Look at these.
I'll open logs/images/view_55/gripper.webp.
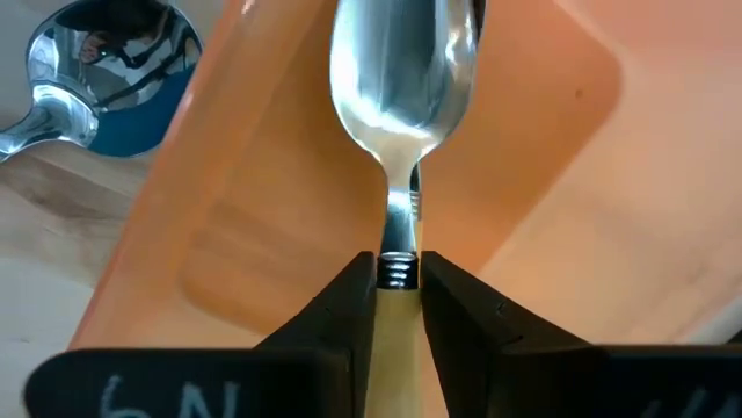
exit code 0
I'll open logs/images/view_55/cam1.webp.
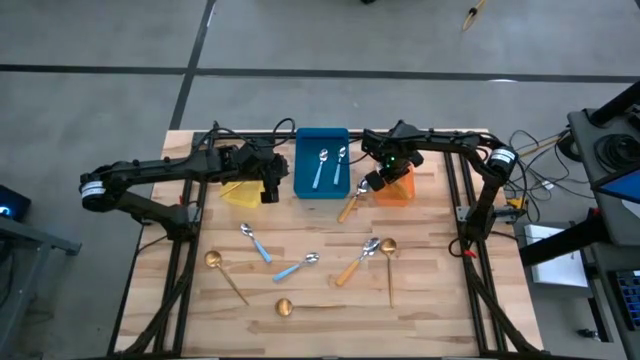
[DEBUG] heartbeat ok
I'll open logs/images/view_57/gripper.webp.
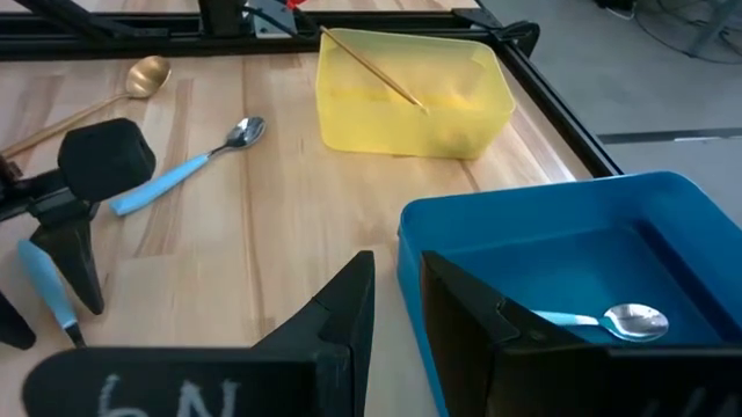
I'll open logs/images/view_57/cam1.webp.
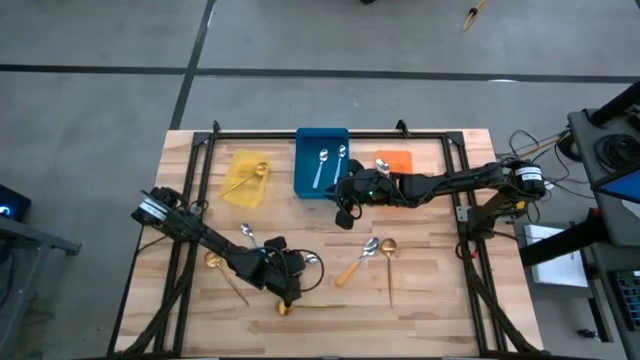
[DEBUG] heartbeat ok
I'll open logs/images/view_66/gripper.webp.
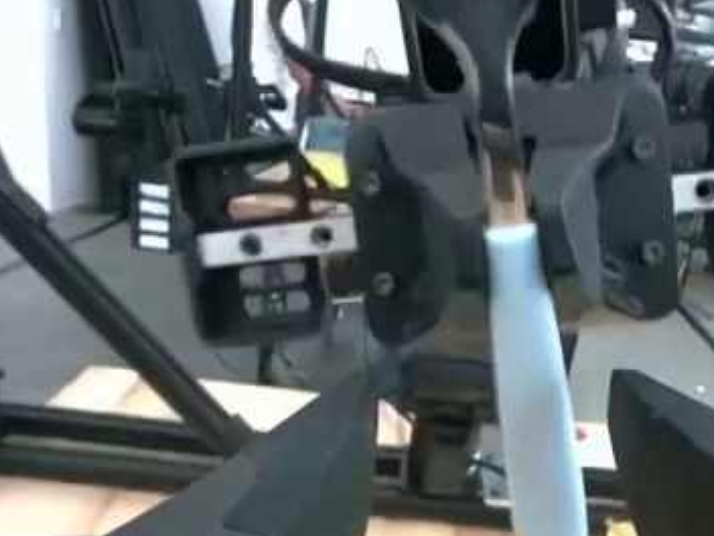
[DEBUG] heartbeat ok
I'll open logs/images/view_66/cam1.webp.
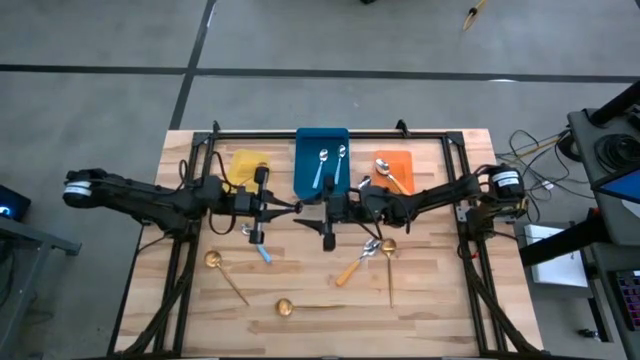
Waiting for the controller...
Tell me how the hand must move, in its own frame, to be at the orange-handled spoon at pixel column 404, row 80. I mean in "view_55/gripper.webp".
0.002 m to the left; 0.051 m up; 0.008 m forward.
